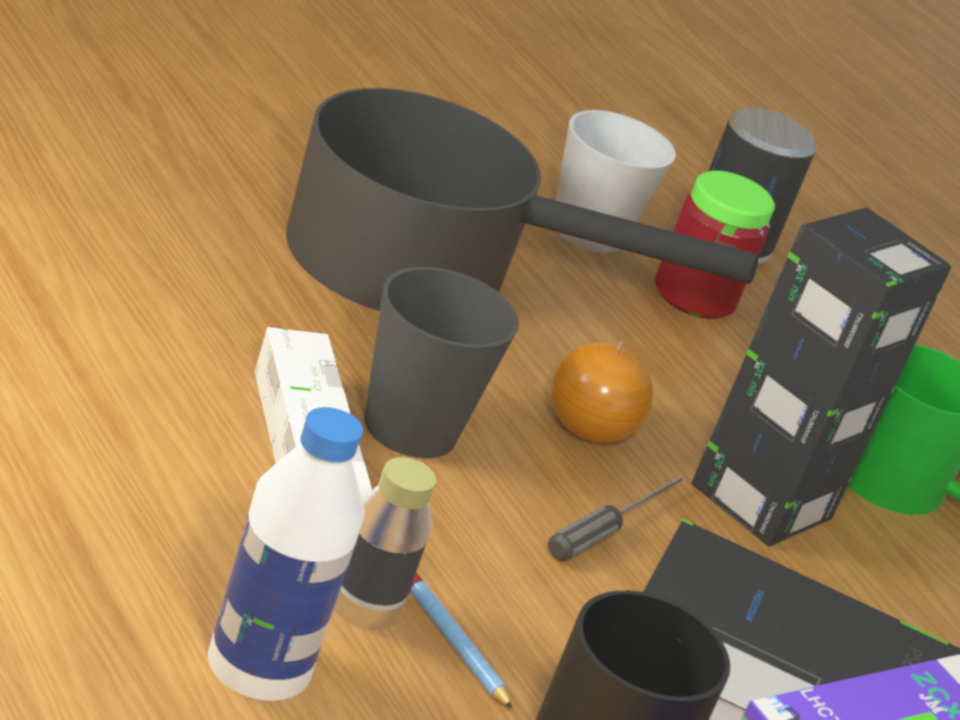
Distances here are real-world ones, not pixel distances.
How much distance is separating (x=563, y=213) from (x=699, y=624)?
0.455 m

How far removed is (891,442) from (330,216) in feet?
1.378

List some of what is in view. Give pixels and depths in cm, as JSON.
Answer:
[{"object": "pen", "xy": [459, 641], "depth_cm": 123.1}, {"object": "screwdriver", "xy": [593, 528], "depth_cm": 134.6}]

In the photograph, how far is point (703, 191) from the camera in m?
1.608

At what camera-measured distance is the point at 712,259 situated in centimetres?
148.4

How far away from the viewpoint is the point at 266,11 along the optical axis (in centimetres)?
188.5

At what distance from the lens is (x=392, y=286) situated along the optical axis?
53.98 inches

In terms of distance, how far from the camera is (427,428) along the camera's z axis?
1.369 metres

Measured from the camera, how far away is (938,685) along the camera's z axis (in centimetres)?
98.6

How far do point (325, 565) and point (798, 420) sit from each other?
396 millimetres

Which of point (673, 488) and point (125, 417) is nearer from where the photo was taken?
point (125, 417)

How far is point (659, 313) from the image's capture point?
5.373ft

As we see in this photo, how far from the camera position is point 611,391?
142.2cm

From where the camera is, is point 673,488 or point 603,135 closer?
point 673,488

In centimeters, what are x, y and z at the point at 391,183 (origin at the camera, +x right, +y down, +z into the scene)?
(-6.8, -13.6, 164.8)

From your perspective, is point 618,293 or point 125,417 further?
point 618,293

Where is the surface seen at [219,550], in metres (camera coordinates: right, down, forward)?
(-0.152, 0.111, 1.250)

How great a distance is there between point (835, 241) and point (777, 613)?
23.4 cm
